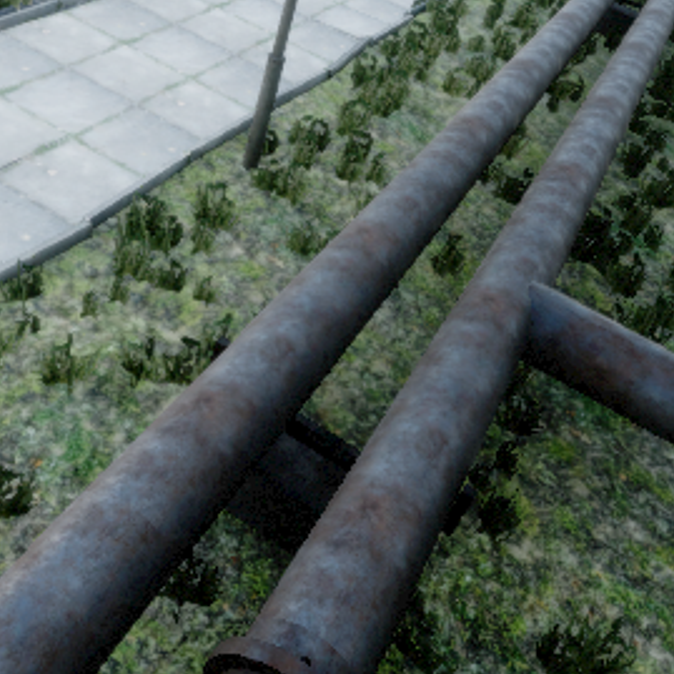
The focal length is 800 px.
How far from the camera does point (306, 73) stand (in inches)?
397

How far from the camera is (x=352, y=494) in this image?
4.38m

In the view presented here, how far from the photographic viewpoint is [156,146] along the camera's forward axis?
8.08 metres

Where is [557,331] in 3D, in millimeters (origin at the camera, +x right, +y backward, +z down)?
(1581, -5829, -80)

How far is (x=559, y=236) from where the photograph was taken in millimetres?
6581

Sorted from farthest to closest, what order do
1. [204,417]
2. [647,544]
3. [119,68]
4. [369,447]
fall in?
[119,68]
[647,544]
[369,447]
[204,417]

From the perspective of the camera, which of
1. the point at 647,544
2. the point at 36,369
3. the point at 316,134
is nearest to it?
the point at 36,369

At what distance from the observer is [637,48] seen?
1035 centimetres

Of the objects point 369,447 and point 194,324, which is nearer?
point 369,447

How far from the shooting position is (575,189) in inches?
281

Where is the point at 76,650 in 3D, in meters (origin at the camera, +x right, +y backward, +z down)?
(-1.05, -3.55, 1.22)

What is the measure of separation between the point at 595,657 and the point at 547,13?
1229 cm

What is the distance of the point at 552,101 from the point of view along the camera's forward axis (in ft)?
36.6

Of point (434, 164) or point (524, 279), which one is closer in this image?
point (524, 279)

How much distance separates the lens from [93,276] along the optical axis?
662cm

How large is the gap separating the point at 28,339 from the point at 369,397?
262 centimetres

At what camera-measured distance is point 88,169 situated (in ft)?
24.7

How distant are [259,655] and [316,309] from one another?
7.02 ft

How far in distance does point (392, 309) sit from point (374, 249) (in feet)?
5.39

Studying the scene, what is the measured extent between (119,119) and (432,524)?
5760 mm

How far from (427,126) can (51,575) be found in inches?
302

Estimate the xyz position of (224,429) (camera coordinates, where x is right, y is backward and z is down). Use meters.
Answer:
(-0.59, -4.35, 0.44)

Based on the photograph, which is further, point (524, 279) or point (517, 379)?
point (517, 379)
